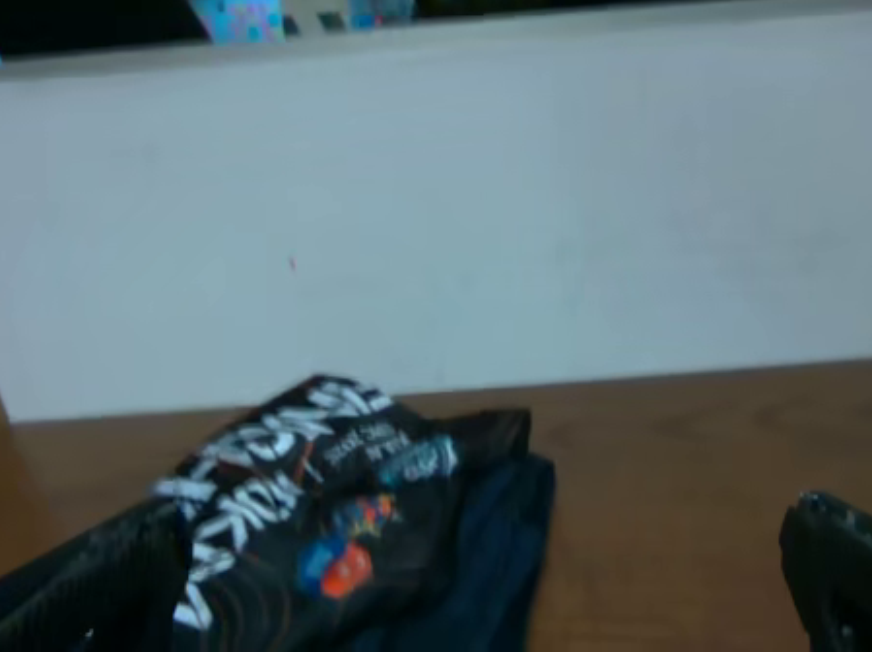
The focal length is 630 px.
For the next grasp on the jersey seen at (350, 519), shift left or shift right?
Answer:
left
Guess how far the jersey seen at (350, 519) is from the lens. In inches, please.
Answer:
about 14.7 inches
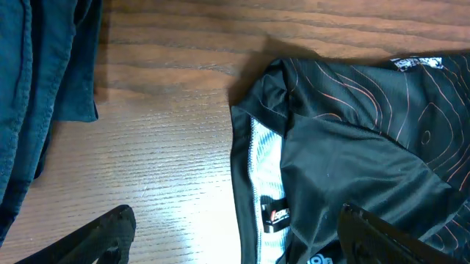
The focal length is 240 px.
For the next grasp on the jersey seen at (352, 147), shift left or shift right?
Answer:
right
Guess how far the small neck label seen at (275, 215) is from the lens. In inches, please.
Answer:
about 8.6 inches
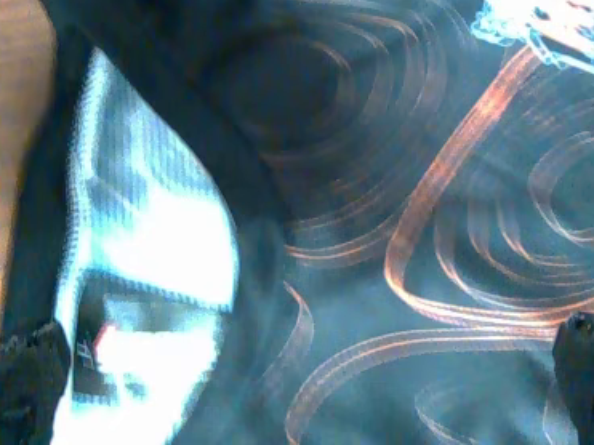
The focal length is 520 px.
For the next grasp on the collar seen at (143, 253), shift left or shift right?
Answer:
left
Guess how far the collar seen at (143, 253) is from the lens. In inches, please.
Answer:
about 6.2 inches
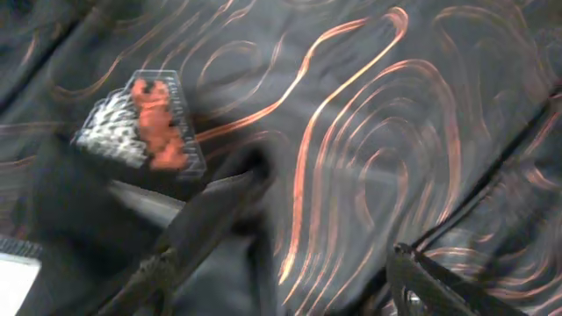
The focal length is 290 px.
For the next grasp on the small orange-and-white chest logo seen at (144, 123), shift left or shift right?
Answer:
left
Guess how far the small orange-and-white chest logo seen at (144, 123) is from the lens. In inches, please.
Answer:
about 6.5 inches
